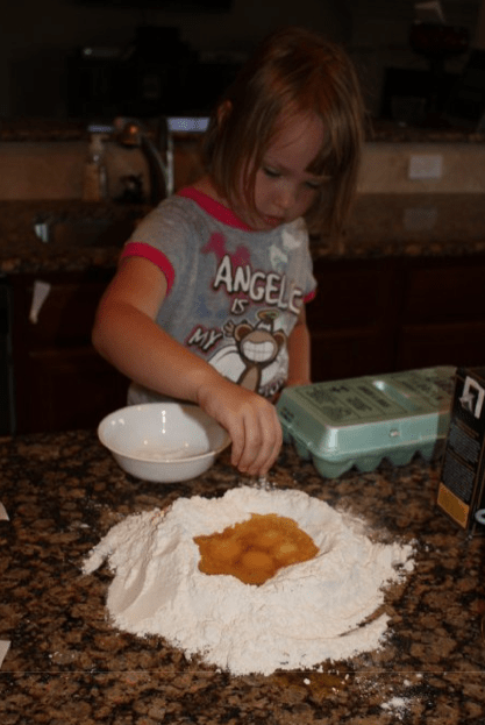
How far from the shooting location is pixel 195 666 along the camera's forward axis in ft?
2.31

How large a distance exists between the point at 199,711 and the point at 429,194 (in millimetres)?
2305

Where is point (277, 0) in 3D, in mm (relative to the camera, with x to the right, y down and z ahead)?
(227, -2353, 5359)

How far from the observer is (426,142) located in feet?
8.68

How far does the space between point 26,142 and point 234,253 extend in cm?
121

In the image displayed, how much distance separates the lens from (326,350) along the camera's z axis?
87.2 inches

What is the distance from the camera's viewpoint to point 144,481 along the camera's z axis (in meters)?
1.00

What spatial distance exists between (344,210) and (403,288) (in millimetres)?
950

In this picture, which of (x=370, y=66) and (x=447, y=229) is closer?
(x=447, y=229)

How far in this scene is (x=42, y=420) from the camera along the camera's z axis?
201cm

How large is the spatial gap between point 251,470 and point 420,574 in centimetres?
21

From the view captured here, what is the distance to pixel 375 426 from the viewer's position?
3.35ft

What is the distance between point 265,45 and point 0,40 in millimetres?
4377

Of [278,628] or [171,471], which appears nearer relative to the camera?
[278,628]

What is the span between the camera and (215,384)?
2.93 feet

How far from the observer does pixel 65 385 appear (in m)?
2.00

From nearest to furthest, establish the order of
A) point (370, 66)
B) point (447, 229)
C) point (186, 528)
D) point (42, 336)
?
point (186, 528)
point (42, 336)
point (447, 229)
point (370, 66)

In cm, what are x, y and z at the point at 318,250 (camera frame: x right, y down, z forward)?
(19, -28, 205)

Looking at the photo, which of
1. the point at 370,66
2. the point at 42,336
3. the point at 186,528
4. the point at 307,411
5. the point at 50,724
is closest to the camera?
the point at 50,724

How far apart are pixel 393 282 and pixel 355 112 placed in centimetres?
105

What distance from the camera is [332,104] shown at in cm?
116

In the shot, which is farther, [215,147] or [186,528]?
[215,147]

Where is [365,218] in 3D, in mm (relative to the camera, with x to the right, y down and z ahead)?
(354, -414, 2365)
